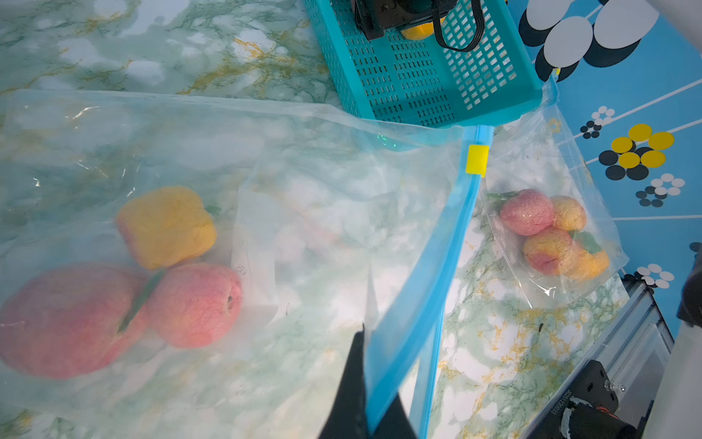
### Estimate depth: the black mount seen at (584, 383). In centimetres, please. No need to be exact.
37

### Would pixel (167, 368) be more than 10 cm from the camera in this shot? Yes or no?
Yes

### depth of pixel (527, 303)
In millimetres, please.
377

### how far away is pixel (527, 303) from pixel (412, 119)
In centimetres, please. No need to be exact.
32

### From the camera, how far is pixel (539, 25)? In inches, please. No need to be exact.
19

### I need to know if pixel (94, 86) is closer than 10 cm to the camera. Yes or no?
No

